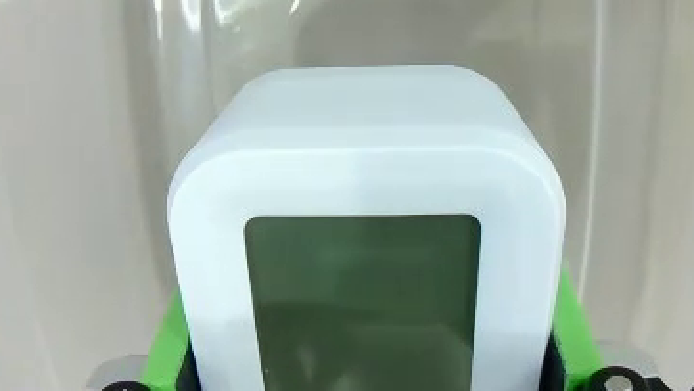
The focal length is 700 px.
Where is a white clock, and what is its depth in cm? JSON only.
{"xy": [369, 217], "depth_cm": 10.5}
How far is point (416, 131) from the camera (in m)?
0.10
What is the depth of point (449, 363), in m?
0.11
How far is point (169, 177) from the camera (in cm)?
21.6
